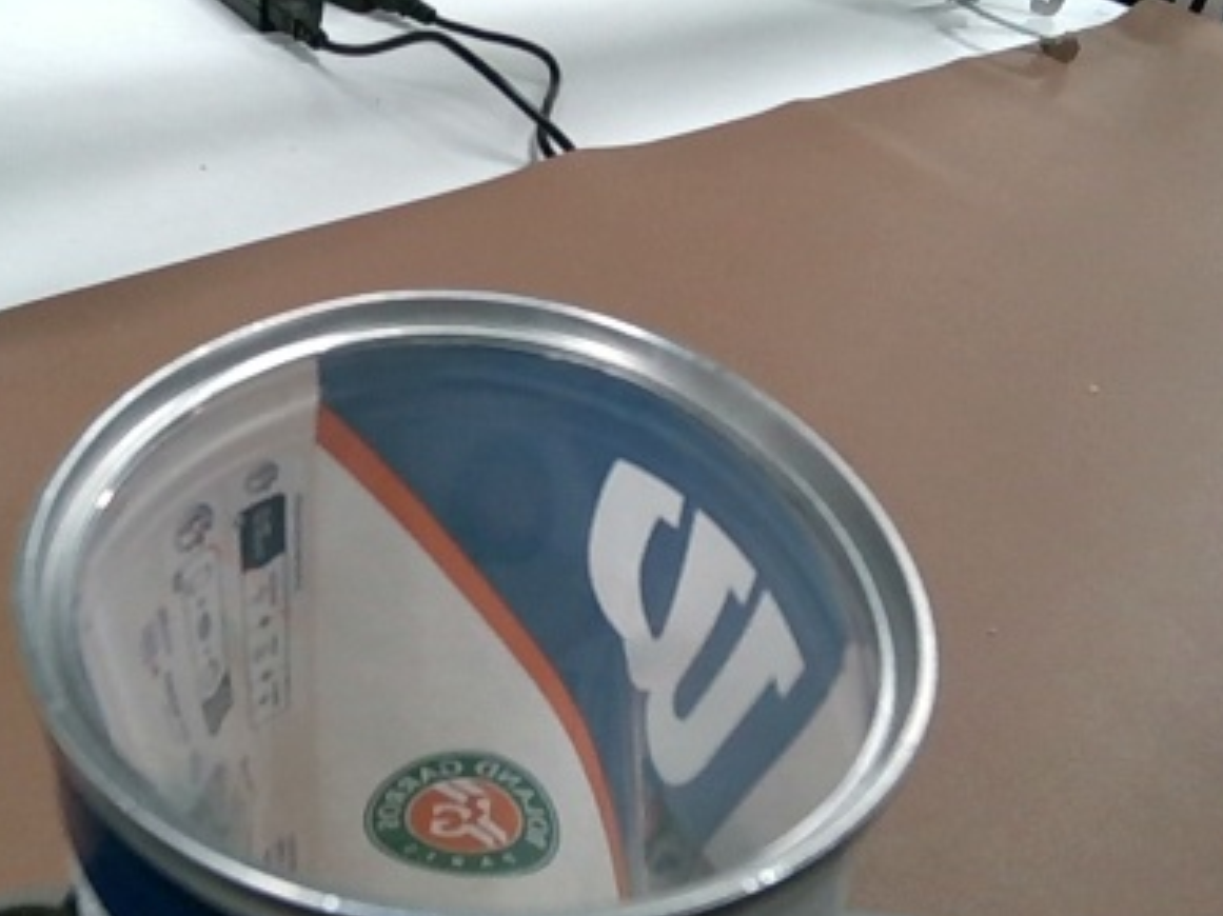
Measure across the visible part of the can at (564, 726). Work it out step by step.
True span ≈ 7.6 cm
Endpoints: (45, 726), (927, 726)
Apparent span = 927 − 45 = 882 px
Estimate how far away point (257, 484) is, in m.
0.146
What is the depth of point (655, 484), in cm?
15.1
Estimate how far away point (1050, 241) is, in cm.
63.0
